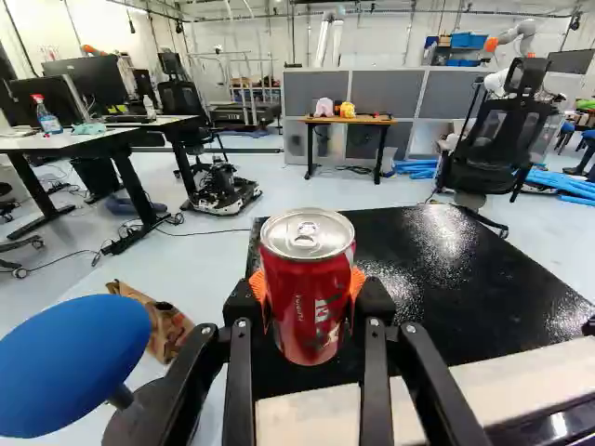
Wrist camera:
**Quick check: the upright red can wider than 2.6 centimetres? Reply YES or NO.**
YES.

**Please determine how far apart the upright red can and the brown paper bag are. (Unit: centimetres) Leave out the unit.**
100.5

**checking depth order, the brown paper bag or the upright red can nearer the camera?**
upright red can

